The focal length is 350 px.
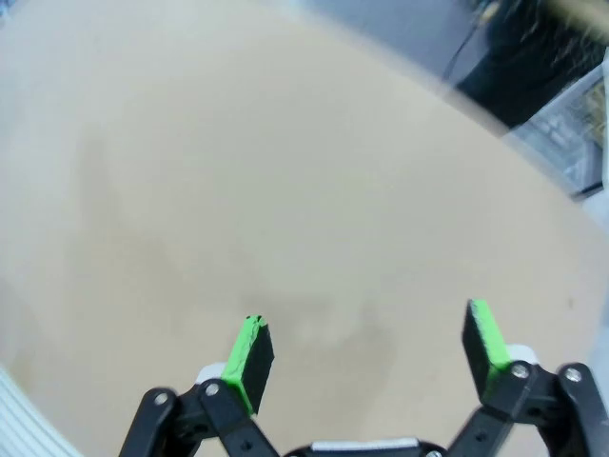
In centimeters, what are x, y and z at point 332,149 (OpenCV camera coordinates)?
(3.7, -10.0, 37.5)

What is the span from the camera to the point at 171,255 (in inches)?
12.87

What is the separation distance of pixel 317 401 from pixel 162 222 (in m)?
0.23

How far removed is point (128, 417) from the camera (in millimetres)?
274

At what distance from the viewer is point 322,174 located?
36.5cm

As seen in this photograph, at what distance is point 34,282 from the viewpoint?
0.30 metres

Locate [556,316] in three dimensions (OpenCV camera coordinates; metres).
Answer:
(0.323, 0.097, 0.345)

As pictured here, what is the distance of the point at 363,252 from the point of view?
0.34 meters

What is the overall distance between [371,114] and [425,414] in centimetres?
34.1

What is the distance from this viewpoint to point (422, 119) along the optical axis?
1.314 ft

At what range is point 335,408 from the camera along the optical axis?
11.81 inches

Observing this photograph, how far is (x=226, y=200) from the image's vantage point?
1.141ft

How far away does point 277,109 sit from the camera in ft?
1.26

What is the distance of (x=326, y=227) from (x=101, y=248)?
0.24 m

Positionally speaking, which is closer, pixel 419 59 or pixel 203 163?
pixel 203 163

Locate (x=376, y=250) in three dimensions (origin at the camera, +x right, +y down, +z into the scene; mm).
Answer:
(78, 12, 347)

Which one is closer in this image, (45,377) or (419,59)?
(45,377)

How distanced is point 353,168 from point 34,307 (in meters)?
0.39

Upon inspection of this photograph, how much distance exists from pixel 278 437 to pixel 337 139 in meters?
0.32

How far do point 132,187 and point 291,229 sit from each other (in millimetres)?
179
